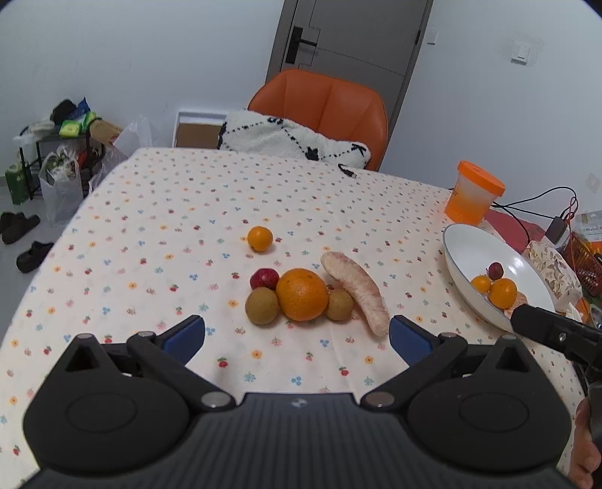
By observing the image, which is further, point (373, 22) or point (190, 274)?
point (373, 22)

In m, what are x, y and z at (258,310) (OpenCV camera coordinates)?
(-0.030, 0.044, 0.205)

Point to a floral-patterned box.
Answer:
(551, 269)

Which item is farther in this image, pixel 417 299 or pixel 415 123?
pixel 415 123

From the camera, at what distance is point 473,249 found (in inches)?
14.45

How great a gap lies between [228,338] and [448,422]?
6.98 inches

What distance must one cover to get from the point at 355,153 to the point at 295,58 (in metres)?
0.99

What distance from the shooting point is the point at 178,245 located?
0.26 m

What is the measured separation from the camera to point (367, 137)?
84.7cm

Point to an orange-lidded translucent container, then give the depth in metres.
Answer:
(473, 198), 0.430 metres

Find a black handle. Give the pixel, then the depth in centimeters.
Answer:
[295, 45], 128.7 centimeters

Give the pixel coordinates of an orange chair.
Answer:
(331, 101)

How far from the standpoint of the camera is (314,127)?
3.021 feet

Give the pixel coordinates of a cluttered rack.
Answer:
(60, 131)

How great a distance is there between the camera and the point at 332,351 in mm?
211

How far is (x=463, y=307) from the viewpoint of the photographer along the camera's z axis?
0.936ft

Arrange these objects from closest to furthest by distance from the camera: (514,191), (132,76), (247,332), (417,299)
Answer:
1. (247,332)
2. (417,299)
3. (514,191)
4. (132,76)

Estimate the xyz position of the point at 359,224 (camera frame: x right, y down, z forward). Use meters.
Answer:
(0.082, -0.036, 0.372)

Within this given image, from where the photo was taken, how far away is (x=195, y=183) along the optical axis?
36.6 cm

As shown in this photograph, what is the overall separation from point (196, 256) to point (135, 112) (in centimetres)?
165.0

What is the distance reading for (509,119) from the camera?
2.730 feet

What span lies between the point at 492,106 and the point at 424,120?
1.719ft
